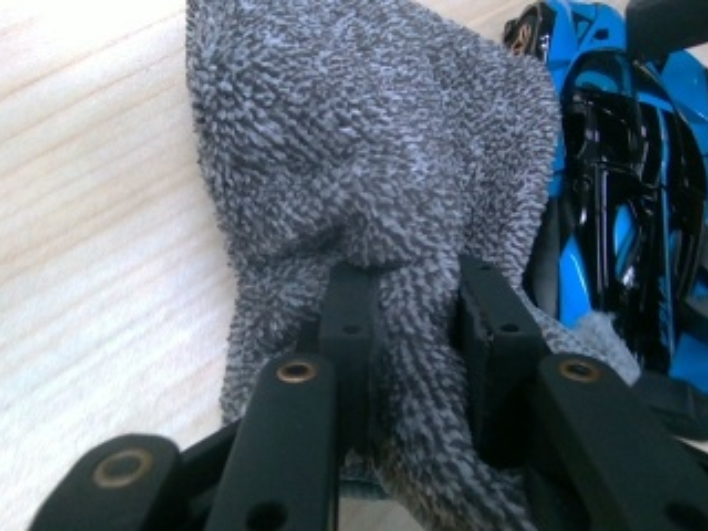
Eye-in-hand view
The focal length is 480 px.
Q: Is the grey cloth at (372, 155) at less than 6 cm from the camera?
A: no
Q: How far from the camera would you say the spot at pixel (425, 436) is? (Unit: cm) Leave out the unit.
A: 7.5
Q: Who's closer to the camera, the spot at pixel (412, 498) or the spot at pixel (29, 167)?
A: spot at pixel (412, 498)
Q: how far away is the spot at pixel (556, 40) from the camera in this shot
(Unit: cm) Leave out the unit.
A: 14.7
